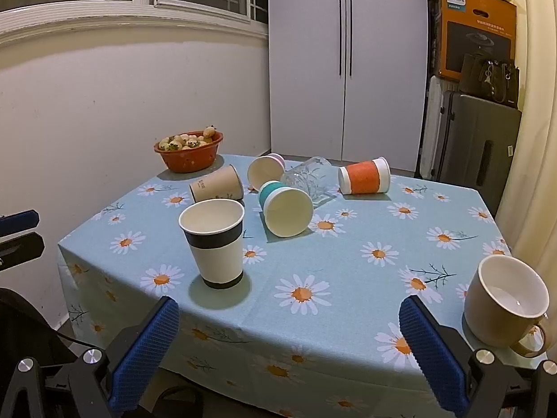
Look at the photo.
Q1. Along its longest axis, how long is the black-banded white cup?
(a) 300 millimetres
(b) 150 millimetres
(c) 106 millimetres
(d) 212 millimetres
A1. c

